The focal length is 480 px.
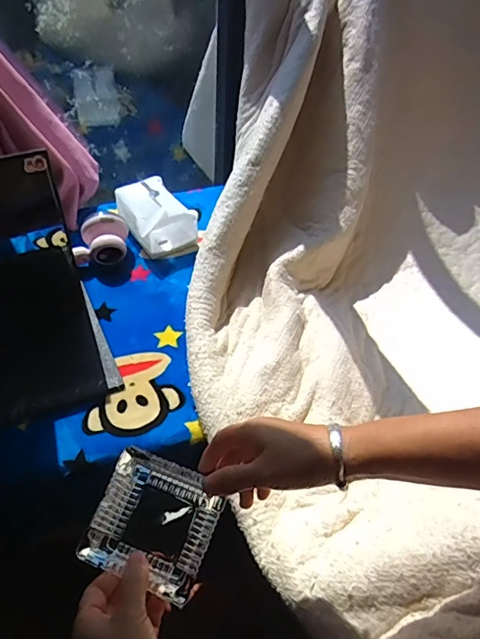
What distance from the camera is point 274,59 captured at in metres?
0.804

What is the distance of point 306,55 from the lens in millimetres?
766

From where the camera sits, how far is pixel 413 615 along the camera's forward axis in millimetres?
427

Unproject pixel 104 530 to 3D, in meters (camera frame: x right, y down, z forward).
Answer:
(-0.120, 0.188, 0.402)

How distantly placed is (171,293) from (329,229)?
0.896ft

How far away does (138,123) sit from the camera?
1113 mm

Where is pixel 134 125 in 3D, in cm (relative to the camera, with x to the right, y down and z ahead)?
(-24.2, -43.8, 111.2)

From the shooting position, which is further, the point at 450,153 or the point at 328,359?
the point at 450,153

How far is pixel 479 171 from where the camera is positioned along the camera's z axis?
41.45 inches

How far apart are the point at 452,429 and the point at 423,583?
0.611 ft

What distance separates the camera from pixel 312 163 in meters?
0.827

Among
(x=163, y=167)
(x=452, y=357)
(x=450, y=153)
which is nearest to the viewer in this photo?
(x=452, y=357)

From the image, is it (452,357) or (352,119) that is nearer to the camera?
(452,357)

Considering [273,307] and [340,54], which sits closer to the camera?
[273,307]

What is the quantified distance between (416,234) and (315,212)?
0.235 m

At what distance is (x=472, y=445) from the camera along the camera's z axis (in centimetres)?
32.6

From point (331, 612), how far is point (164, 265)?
0.569 metres

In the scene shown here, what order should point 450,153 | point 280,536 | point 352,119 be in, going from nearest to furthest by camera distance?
1. point 280,536
2. point 352,119
3. point 450,153

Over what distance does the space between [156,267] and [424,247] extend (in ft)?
1.619

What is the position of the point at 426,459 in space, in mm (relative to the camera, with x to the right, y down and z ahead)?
(130, 99, 337)

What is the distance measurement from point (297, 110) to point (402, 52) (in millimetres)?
333

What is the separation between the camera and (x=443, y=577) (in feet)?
1.366

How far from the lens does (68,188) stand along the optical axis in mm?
825
